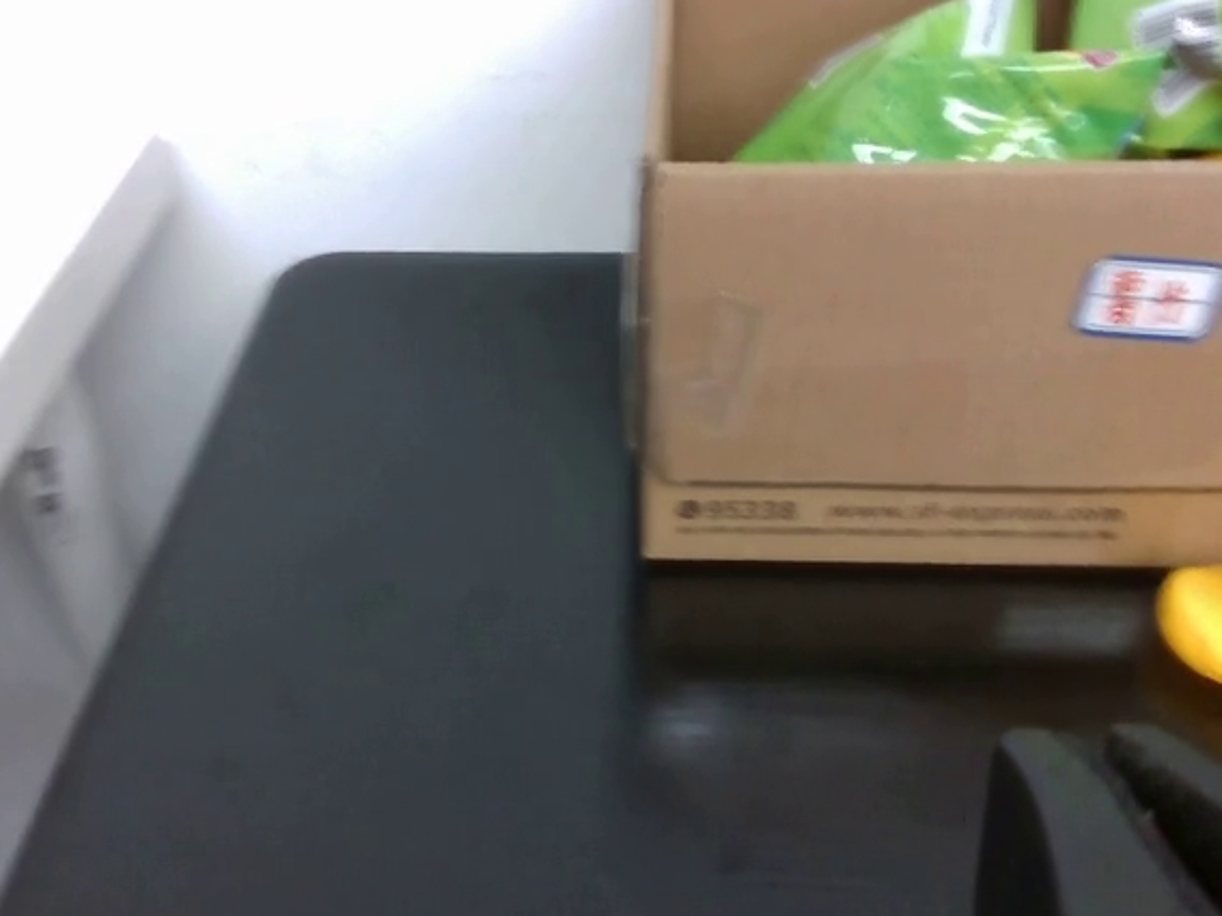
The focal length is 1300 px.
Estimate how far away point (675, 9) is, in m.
0.522
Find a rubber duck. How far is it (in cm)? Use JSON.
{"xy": [1216, 608], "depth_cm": 41.0}
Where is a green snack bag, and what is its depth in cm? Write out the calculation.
Location: (1052, 102)
Edges: (838, 110), (1144, 104)
Size in the image = √((1144 − 838)² + (110 − 104)²) = 306 px
Physical size ≈ 9.1 cm
Depth = focal length × physical size / size in the image = 1300 × 9.1 / 306 = 38.7 cm
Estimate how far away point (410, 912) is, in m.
0.350
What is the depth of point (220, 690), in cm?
41.3
